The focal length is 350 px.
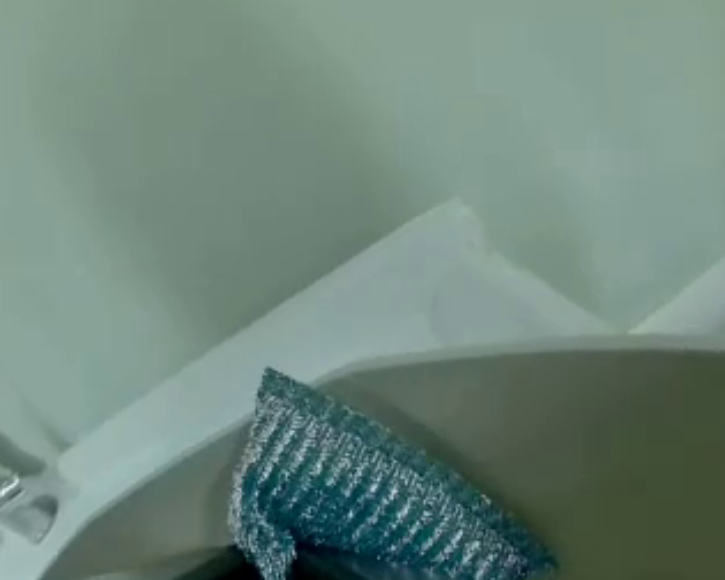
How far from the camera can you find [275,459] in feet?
0.326

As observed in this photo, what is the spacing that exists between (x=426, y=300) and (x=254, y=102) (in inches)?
9.55

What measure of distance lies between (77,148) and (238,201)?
182 mm

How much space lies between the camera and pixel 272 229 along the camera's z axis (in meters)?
0.360

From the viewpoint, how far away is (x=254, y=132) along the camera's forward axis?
0.323 meters

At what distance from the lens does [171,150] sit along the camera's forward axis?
311 mm

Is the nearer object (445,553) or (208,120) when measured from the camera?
(445,553)

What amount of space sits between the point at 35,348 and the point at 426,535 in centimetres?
51.9

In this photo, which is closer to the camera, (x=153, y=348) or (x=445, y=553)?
(x=445, y=553)

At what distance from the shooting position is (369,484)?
10.2cm

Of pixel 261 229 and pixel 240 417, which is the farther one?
pixel 261 229

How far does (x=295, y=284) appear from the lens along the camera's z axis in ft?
1.267

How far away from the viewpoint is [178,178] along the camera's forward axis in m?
0.322

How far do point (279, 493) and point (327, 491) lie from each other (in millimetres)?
16

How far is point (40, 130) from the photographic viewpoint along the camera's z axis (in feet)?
0.869

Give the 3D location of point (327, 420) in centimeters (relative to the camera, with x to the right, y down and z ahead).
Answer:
(-1.0, 4.3, 10.9)

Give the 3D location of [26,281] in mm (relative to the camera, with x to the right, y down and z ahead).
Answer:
(-402, -35, 308)

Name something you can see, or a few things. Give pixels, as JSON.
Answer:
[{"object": "silvery-blue mesh scrubber", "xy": [350, 509]}]
